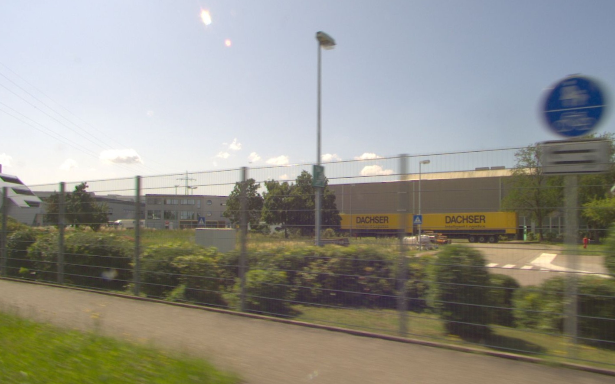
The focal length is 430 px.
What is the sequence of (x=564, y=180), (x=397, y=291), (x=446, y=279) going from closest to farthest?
(x=564, y=180)
(x=446, y=279)
(x=397, y=291)

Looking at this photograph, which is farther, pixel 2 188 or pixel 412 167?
pixel 2 188

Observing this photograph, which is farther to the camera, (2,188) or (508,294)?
(2,188)

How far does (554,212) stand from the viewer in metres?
65.5

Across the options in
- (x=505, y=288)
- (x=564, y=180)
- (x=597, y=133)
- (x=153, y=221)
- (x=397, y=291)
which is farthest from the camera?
(x=397, y=291)

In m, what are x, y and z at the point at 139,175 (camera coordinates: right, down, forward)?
(-3.00, -0.27, 7.77)

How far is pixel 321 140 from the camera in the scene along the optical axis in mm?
12665

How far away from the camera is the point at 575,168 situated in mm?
4085

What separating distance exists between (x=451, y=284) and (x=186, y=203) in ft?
14.1

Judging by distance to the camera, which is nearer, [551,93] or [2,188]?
[551,93]

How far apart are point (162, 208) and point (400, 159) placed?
14.1 feet

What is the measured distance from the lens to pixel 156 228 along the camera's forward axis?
24.1 ft

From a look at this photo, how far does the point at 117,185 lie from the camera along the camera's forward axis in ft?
26.7

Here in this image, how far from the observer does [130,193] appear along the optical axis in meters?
7.90

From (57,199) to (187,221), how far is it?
401 centimetres

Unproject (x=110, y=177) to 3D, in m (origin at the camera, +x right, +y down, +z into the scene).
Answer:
(-3.70, -0.25, 8.17)

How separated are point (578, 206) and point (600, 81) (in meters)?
56.2

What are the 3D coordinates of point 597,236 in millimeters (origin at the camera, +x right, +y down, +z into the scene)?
(35687, 5277, 50964)

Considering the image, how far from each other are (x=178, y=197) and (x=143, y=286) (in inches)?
129

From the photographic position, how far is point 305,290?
29.7 ft

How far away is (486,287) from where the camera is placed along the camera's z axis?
5840 mm

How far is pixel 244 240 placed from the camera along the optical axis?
249 inches

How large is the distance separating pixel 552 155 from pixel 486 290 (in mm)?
2521
